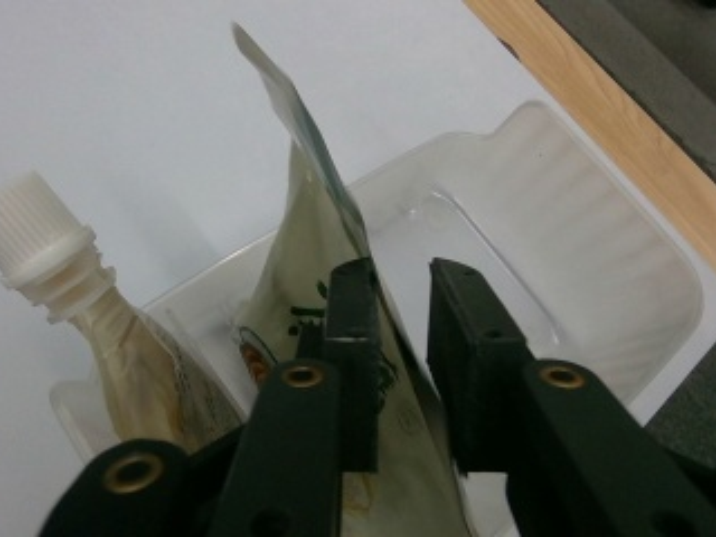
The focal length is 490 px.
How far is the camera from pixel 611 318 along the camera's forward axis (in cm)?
25.4

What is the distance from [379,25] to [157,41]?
0.495 ft

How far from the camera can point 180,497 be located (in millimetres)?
55

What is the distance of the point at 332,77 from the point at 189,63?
0.091m

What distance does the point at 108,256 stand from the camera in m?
0.254

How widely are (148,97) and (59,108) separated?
0.161ft

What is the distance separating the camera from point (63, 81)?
28.4 centimetres

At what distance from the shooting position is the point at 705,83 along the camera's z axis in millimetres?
1319

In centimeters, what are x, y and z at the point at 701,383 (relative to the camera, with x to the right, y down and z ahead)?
(73.3, 24.6, 102.8)

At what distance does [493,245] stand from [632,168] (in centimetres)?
16.4

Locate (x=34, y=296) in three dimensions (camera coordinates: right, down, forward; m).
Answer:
(-0.062, 0.005, 0.093)

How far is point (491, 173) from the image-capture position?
27.0cm

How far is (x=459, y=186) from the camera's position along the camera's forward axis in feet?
0.964

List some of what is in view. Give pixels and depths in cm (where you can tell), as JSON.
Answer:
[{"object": "ribbed white cap", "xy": [21, 236], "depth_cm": 9.0}, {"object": "green pouch", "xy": [334, 211]}]

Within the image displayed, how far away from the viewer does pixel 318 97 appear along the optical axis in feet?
1.035

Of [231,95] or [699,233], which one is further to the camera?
[699,233]

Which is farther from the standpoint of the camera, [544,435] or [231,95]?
[231,95]

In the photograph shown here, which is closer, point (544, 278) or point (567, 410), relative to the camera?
point (567, 410)
